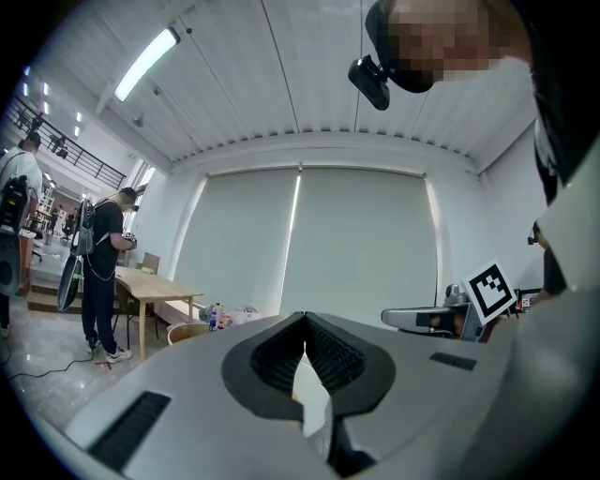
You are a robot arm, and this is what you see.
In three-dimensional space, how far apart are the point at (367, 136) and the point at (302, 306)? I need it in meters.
Roughly 2.15 metres.
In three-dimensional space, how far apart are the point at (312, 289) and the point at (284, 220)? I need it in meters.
Roughly 0.85 metres.
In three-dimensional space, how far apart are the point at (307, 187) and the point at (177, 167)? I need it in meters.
Roughly 2.73 metres.
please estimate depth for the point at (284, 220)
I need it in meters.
Roughly 1.67 metres.
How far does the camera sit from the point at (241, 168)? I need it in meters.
Roughly 1.95 metres.
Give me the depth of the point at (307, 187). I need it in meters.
Roughly 1.74 metres.
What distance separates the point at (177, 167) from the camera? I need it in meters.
Roughly 2.12 metres.
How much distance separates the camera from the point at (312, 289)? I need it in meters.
Roughly 1.41 metres.
